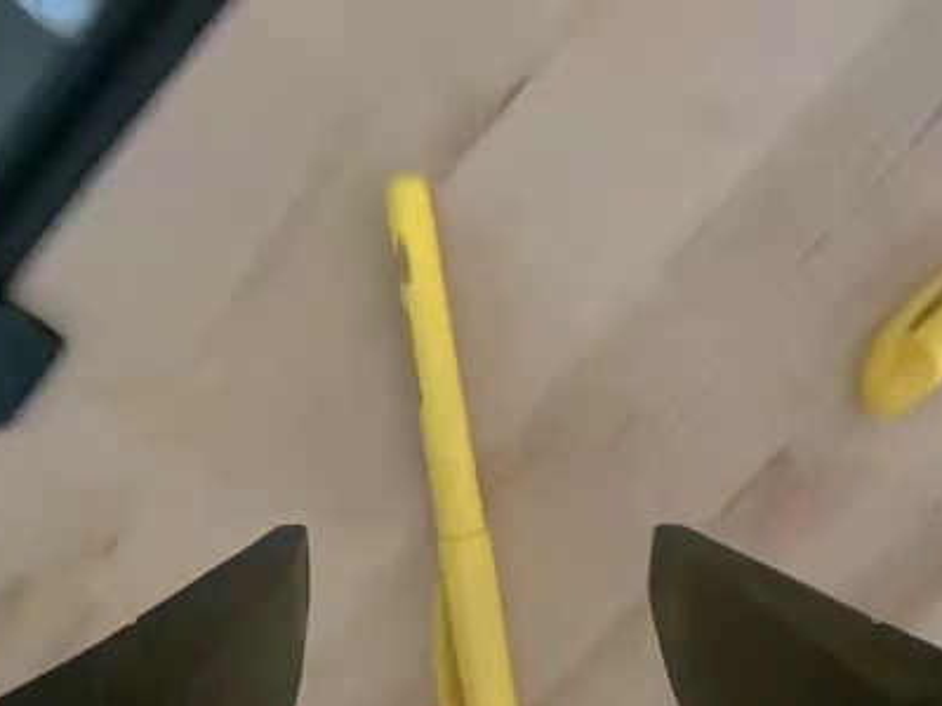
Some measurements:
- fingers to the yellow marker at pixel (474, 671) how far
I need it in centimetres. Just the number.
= 6.6
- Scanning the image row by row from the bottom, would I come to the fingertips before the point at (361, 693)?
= no
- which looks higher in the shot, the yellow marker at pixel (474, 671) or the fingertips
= the fingertips
